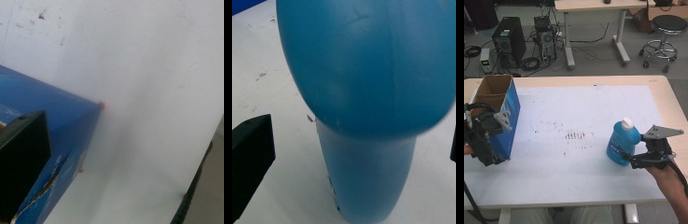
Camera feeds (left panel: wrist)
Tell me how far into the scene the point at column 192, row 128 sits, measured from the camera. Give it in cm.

The point at column 192, row 128 sits about 25.2cm away.

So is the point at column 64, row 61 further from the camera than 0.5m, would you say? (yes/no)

no

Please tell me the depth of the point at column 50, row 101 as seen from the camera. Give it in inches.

Estimated at 7.6in.

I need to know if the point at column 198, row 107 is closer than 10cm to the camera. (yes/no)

no

